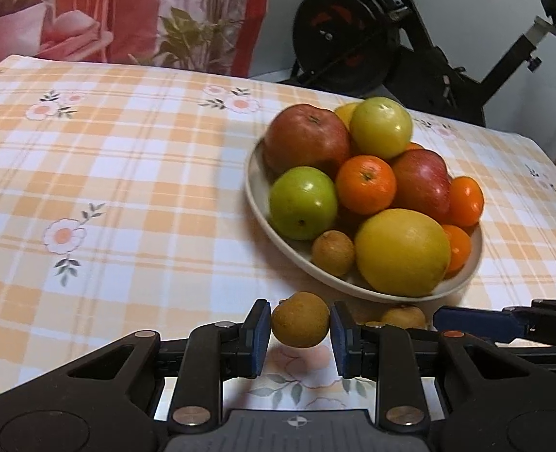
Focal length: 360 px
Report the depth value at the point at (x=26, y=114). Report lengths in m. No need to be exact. approx. 0.29 m
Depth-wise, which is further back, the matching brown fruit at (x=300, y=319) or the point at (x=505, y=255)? the point at (x=505, y=255)
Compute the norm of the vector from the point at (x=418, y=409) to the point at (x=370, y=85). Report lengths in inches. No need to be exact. approx. 54 in
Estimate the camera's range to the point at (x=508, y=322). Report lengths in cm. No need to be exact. approx. 17 cm
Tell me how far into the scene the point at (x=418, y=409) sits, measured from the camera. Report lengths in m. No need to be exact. approx. 0.06 m
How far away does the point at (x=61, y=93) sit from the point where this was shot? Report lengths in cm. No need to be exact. approx. 32 cm
